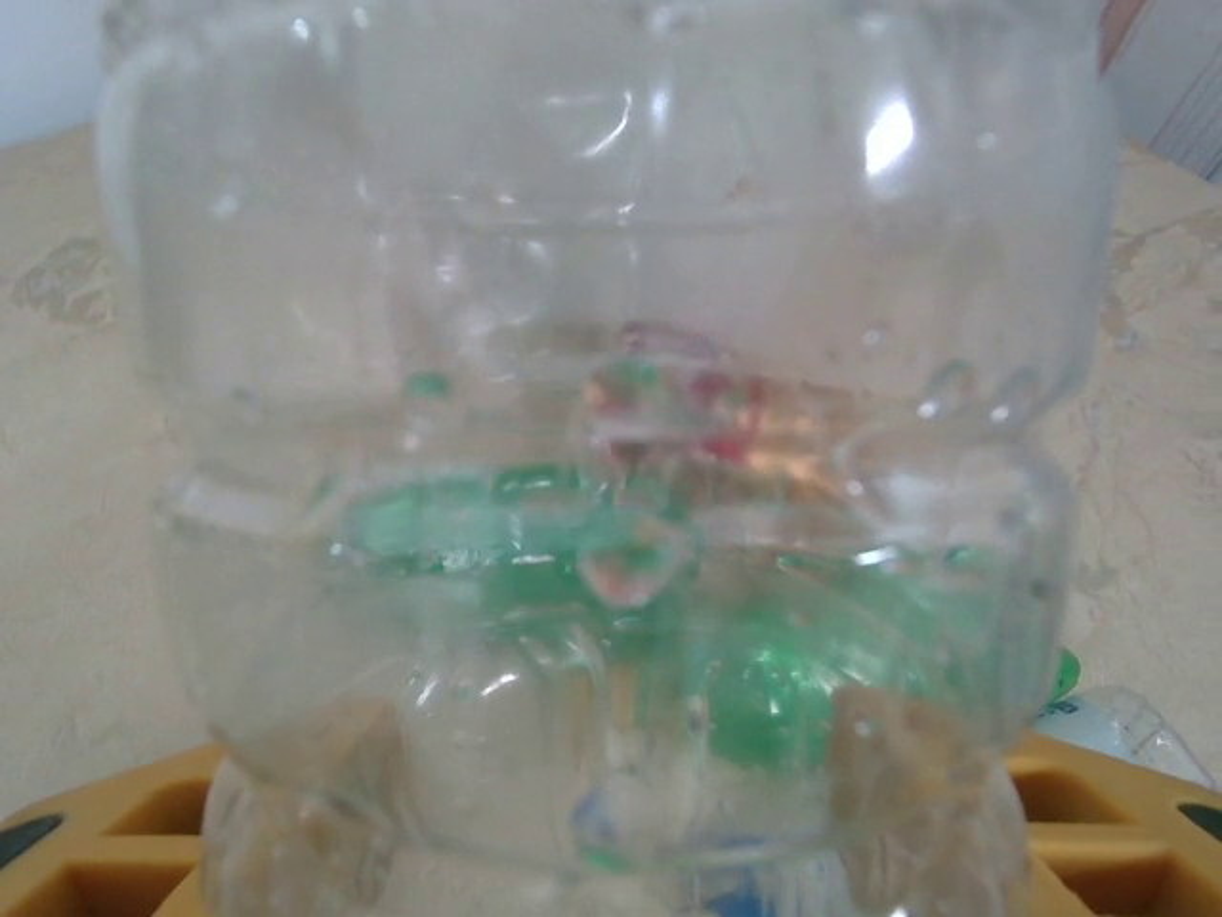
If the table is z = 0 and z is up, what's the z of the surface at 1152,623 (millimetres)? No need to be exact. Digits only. 0
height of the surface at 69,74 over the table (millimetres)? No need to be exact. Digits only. 19
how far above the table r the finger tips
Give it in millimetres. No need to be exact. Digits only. 192
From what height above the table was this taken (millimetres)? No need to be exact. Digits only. 288
